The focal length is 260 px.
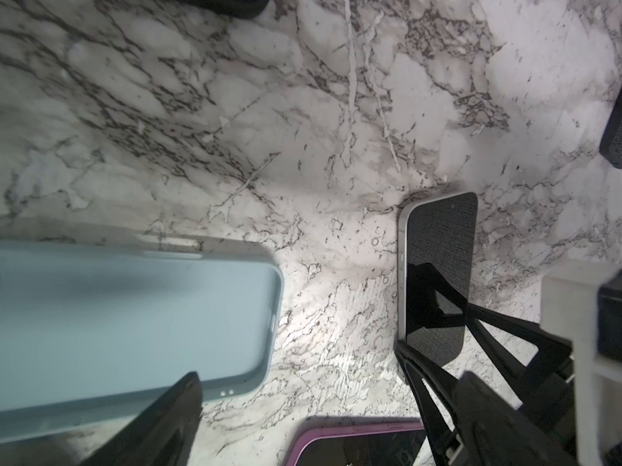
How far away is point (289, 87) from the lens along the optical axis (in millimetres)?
129

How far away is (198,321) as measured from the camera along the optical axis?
0.439ft

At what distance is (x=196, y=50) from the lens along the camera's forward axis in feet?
0.37

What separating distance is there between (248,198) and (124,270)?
0.06m

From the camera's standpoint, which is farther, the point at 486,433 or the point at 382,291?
the point at 382,291

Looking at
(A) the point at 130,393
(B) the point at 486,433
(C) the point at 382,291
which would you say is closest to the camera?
(B) the point at 486,433

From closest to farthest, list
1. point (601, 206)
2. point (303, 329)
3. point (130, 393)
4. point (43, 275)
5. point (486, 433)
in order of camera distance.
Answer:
point (486, 433) < point (43, 275) < point (130, 393) < point (303, 329) < point (601, 206)

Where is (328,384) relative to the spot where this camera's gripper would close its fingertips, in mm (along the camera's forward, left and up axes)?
(90, -8, -48)

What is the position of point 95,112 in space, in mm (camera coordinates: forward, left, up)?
(104, 80, 42)

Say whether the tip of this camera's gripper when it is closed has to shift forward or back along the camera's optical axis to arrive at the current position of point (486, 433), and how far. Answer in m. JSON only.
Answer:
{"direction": "back", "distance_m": 0.031}

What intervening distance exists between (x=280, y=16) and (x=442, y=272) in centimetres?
18.1

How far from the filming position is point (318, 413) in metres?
0.18

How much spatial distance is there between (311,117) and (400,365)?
17.7 cm

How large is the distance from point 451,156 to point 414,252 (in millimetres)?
71

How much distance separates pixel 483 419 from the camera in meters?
0.06

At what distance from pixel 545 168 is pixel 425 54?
0.18 metres

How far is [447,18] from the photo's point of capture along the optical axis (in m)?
0.16

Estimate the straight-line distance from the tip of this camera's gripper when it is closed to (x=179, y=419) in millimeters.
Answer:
47

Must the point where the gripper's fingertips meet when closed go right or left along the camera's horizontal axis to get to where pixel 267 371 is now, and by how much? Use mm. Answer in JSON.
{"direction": "left", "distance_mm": 29}

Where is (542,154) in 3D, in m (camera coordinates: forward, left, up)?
(0.229, -0.213, 0.068)

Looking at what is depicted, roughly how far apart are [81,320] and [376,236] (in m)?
0.15

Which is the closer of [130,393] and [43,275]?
[43,275]

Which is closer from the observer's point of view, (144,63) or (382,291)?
(144,63)

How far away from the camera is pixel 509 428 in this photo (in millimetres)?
58

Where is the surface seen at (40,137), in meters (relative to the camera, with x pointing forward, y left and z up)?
(0.100, 0.096, 0.032)

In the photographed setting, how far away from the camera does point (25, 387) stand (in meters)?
0.11

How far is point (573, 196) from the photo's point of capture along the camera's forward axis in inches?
10.68
